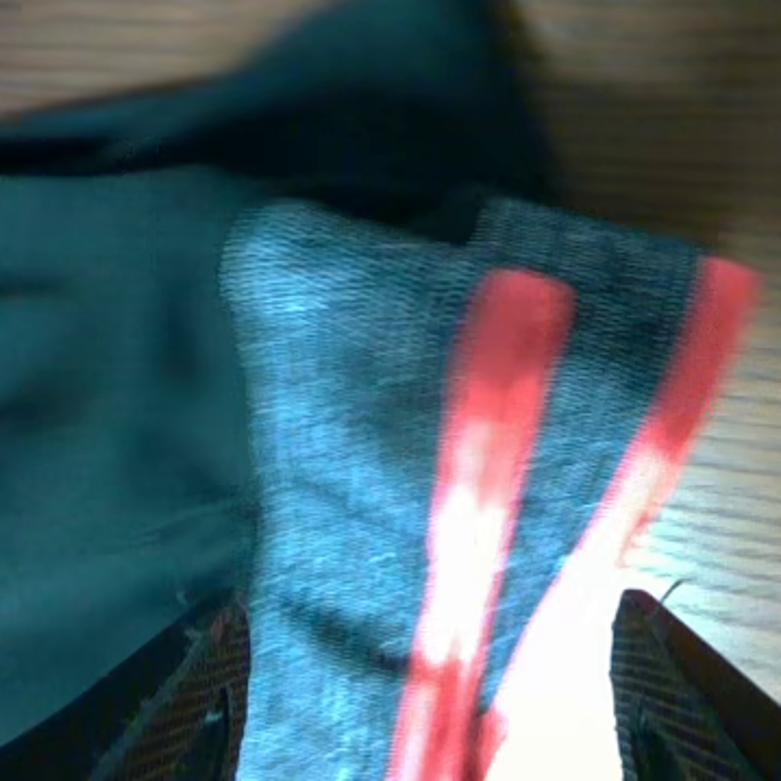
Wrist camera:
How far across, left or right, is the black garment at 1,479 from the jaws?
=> 126 mm to the left
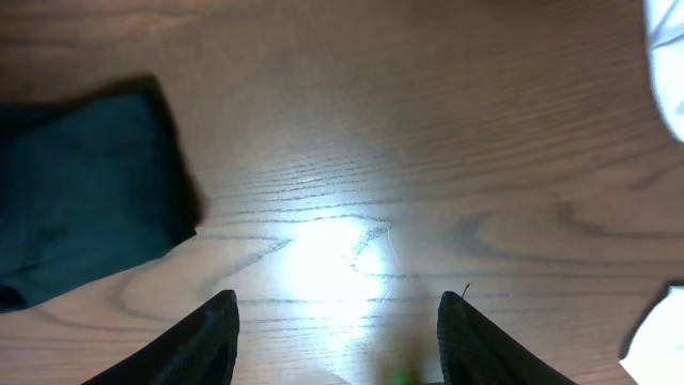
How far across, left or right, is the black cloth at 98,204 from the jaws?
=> 184 mm to the left
